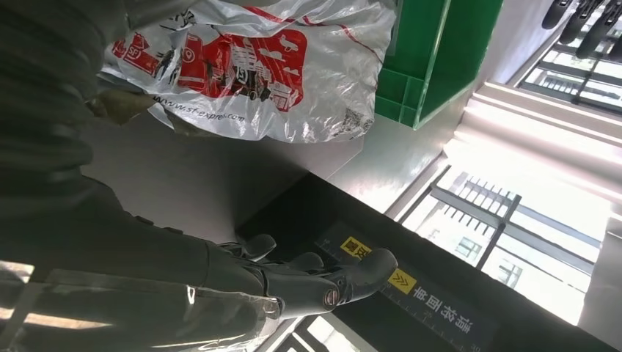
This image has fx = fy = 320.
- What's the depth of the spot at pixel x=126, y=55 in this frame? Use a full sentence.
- The z-distance from the camera to the spot at pixel x=126, y=55 is 0.175 m.
